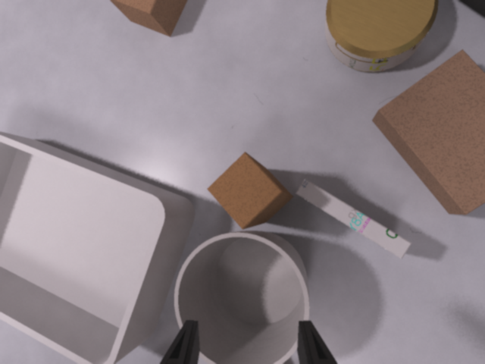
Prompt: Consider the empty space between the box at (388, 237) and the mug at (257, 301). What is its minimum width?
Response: 3.7 centimeters

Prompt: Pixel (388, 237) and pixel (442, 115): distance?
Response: 10.2 centimeters

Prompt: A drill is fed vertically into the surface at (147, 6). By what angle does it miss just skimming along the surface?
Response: 89°

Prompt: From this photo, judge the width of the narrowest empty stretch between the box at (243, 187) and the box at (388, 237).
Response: 0.5 centimeters

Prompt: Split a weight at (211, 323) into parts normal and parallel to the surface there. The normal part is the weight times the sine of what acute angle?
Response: 3°

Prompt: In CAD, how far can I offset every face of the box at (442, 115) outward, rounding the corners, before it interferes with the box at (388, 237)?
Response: 4.5 centimeters

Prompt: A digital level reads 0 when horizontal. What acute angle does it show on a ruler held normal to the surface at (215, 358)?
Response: 2°

